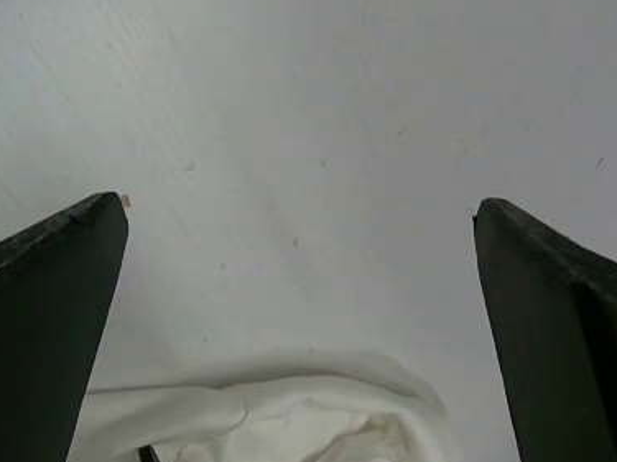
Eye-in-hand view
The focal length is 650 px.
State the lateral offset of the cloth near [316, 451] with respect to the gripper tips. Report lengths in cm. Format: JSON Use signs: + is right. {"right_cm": 0.3}
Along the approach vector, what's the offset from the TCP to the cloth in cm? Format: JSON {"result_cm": 2.2}
